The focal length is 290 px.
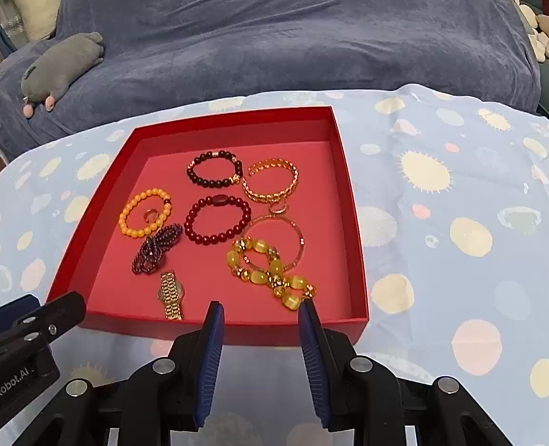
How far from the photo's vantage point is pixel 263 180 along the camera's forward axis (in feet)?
1.008

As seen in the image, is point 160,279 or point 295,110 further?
point 295,110

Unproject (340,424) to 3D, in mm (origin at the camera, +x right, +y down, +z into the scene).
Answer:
(18, 52, 63)

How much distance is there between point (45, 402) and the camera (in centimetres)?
16.3

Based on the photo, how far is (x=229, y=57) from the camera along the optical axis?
2.528 feet

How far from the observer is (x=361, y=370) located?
2.83 inches

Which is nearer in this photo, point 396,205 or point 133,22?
point 396,205

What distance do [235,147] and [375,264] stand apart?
0.217m

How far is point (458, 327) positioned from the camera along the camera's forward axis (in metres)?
0.183

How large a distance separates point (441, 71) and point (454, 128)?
0.585m

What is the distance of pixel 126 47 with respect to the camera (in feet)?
3.410

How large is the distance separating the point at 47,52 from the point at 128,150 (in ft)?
3.564

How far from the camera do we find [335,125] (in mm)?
284

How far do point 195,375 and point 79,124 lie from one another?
3.541ft

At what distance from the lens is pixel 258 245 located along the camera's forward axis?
0.246 meters

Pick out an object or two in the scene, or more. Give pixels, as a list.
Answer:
- thin gold hoop (275, 236)
- yellow bead bracelet (269, 275)

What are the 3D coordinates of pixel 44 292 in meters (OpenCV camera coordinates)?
(-0.249, 0.073, 0.241)

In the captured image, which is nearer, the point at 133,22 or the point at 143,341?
the point at 143,341
